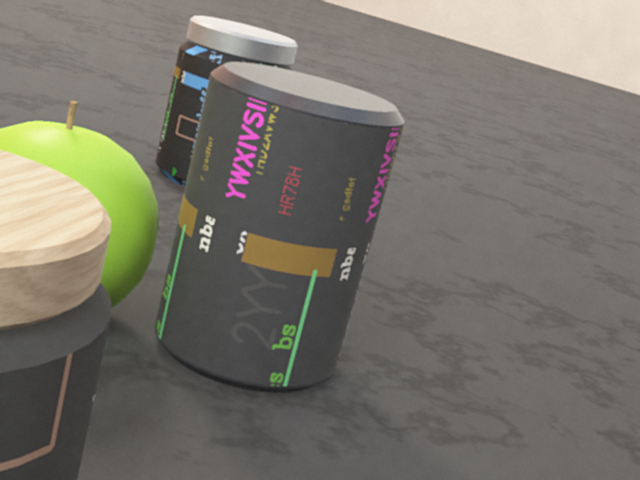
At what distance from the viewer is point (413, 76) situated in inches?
65.62

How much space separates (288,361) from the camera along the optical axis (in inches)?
14.20

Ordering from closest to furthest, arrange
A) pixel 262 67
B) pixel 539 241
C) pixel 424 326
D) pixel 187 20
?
pixel 262 67 < pixel 424 326 < pixel 539 241 < pixel 187 20

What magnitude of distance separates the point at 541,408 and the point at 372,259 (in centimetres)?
17.3

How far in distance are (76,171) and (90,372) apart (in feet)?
0.533

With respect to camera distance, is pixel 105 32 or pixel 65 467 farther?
pixel 105 32

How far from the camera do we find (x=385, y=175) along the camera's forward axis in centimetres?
36.0

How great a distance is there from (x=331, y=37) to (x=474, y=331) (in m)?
1.593

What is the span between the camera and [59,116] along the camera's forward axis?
715mm

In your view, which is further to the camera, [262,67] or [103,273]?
[262,67]

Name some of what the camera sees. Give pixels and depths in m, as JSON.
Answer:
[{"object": "can", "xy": [275, 226], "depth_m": 0.343}]

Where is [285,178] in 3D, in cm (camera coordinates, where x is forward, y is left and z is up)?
(33.8, 1.2, 2.1)

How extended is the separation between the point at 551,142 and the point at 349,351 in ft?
3.033

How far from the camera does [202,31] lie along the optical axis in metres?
0.592

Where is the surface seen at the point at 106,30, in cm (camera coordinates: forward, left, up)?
(123.5, 26.7, 26.2)

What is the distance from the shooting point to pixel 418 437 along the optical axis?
363 millimetres

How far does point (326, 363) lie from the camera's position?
0.375 m

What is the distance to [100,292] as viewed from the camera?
0.206 meters
